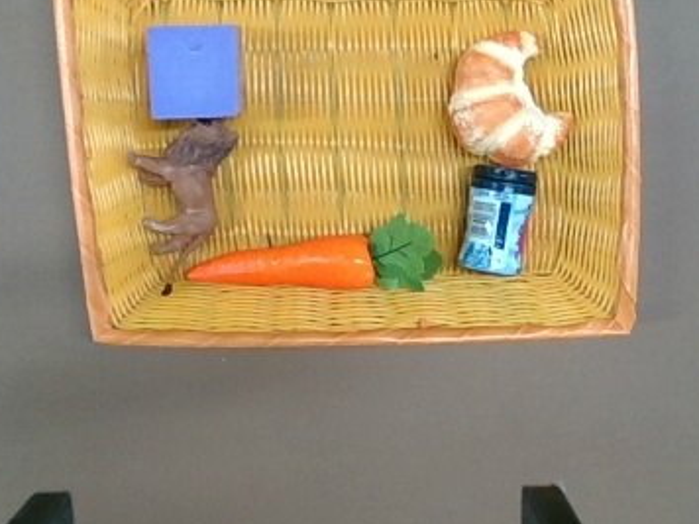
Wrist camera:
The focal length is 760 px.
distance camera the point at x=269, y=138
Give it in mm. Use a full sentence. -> Measured from the camera, the point at x=269, y=138 is 581 mm away.
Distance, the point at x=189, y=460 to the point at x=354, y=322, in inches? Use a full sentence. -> The actual distance between the point at x=189, y=460 and the point at x=354, y=322 is close to 7.5 in.
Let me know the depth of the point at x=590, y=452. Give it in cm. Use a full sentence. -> The range from the camera to the point at x=590, y=452 is 63.0 cm.
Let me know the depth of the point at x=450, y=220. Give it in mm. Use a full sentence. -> In this image, the depth of the point at x=450, y=220 is roughly 593 mm.
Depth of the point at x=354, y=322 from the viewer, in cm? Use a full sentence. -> The distance from the camera to the point at x=354, y=322 is 55.7 cm.
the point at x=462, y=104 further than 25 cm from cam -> yes
